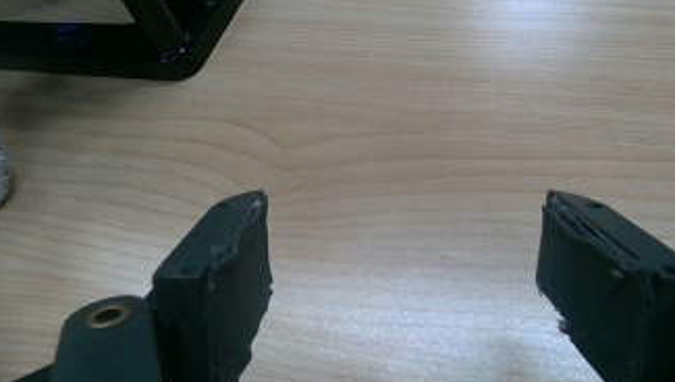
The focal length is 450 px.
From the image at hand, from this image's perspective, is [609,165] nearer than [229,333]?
No

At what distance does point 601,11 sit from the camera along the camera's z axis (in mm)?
206

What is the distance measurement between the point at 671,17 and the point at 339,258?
0.610ft

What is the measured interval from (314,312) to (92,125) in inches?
6.20

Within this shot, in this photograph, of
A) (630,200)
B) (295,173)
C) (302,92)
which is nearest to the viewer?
(630,200)

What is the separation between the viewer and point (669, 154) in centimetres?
16.1

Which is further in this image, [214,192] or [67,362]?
[214,192]

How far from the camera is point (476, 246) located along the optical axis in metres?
0.16

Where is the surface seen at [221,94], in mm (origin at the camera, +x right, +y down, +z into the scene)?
(-57, -48, 228)

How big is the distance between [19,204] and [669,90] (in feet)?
0.94

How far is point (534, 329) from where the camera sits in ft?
0.46

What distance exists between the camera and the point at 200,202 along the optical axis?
194 millimetres

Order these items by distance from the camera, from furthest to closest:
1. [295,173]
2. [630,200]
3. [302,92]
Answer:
[302,92]
[295,173]
[630,200]

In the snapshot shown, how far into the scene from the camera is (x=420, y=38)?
0.724 feet

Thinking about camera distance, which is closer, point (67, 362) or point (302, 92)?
point (67, 362)

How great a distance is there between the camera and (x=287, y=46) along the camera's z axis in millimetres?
237

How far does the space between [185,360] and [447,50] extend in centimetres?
18.7

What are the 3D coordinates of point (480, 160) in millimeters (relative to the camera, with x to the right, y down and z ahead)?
(57, -12, 177)

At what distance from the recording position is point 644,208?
0.15m

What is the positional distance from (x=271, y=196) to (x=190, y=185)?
0.04 meters

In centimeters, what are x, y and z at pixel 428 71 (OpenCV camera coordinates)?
(4.3, -5.6, 20.8)

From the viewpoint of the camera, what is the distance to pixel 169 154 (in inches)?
8.38

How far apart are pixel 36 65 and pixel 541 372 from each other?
0.30m
